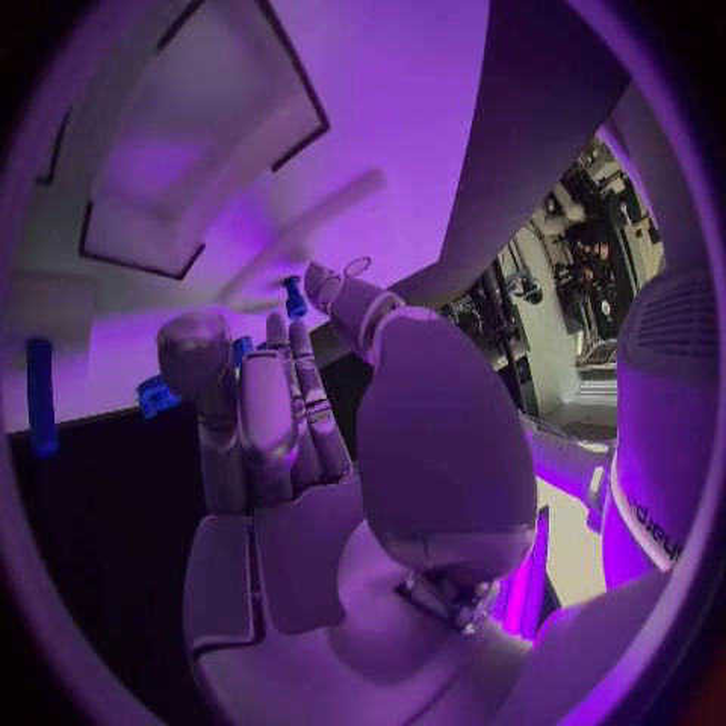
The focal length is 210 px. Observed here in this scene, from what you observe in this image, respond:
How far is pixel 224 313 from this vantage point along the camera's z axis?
12.7cm

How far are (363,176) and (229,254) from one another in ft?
0.240

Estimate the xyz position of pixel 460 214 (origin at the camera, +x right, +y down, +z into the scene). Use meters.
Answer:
(0.089, -0.103, 0.148)

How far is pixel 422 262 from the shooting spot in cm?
22.0

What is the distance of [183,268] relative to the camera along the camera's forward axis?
56 millimetres

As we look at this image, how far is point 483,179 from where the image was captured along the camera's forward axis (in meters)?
0.110

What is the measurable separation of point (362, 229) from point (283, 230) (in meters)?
0.050

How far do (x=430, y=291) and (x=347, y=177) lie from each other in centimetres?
32.3

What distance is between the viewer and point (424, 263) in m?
0.226

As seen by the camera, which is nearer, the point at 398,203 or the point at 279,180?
the point at 279,180

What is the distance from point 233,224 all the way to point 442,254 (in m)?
0.224

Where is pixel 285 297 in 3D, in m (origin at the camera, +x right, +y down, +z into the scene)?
(-0.055, -0.039, 0.146)

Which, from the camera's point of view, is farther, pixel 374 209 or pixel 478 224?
pixel 478 224

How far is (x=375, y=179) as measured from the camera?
8.7 centimetres

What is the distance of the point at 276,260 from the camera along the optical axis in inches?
4.19

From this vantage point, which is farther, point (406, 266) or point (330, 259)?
point (406, 266)

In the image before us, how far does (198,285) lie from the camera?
0.092 meters

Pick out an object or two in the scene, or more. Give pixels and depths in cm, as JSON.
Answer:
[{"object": "small blue peg", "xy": [291, 295], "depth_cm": 12.1}]
